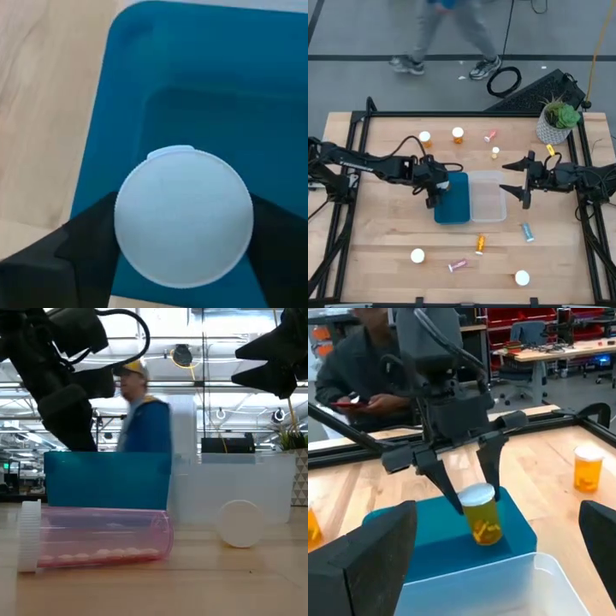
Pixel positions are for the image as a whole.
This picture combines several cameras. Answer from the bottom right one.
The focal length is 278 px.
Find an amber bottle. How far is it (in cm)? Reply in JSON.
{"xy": [482, 513], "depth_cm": 32.5}
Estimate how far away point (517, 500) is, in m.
0.453
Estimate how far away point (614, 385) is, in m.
3.765
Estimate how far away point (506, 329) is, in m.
3.561
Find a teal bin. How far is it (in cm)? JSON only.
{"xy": [452, 541], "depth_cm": 38.3}
